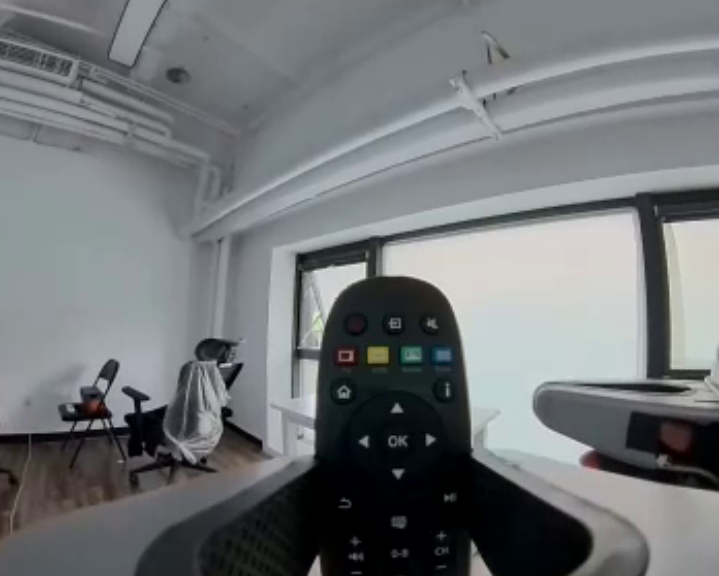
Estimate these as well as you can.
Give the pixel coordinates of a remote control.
(395, 411)
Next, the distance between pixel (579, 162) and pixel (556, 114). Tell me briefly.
Around 26 cm, point to point.
